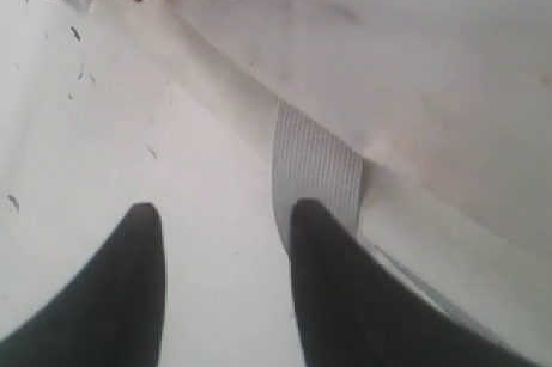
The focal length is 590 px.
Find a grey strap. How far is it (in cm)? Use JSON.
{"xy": [311, 160], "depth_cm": 23.6}
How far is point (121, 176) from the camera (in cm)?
33.1
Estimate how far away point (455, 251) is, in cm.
23.9
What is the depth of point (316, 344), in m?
0.096
